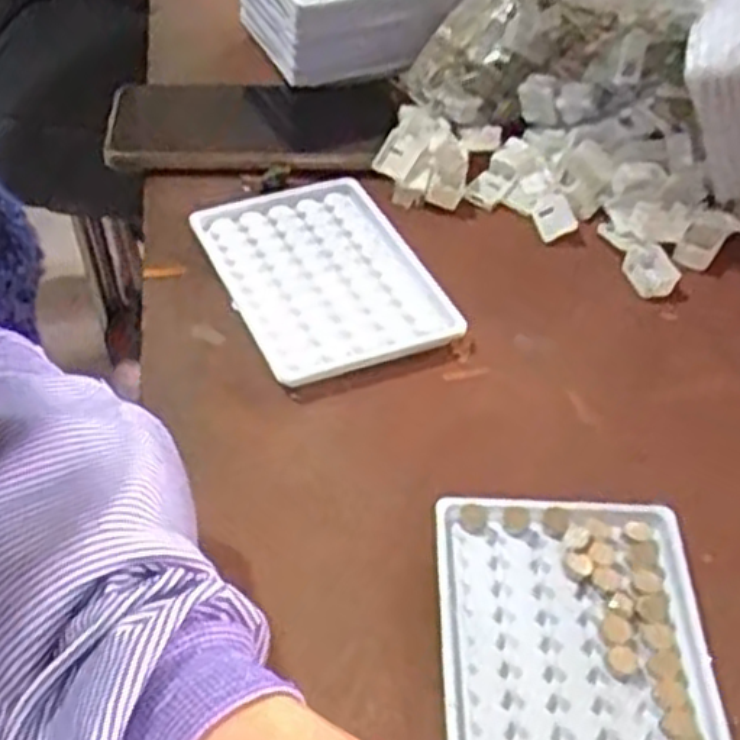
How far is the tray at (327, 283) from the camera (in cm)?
48.5
